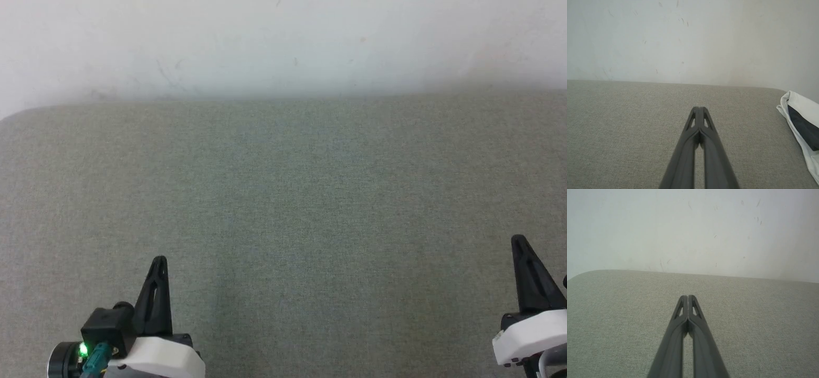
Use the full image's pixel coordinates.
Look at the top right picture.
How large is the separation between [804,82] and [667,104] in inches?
25.03

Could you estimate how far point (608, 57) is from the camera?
60.5 centimetres

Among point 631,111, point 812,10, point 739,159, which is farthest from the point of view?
point 812,10

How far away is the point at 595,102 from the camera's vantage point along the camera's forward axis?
0.355 m

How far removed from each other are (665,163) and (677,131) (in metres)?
0.067

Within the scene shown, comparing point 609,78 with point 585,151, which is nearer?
point 585,151

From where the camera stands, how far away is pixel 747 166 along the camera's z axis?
211 mm

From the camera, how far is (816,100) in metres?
0.611

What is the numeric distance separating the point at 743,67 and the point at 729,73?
65mm

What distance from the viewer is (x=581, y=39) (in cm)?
57.2

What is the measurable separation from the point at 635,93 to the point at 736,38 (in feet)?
1.391

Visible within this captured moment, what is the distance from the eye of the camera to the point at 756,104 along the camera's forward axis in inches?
14.44

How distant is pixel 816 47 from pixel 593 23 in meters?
0.917

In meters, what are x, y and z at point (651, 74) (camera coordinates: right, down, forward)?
(-0.199, -0.095, 0.629)

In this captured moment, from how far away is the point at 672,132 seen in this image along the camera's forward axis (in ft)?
0.871

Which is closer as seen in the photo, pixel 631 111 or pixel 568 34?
pixel 631 111

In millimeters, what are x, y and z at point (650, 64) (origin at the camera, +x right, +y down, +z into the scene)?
(-196, -139, 601)

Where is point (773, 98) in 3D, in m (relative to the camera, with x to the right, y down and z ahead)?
(0.266, 0.012, 0.411)

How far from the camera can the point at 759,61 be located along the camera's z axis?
542 millimetres

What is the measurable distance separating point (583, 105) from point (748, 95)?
474 millimetres

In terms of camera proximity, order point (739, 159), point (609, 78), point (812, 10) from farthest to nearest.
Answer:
point (609, 78) → point (812, 10) → point (739, 159)

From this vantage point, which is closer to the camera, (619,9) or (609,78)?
(619,9)

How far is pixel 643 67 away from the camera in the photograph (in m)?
0.613
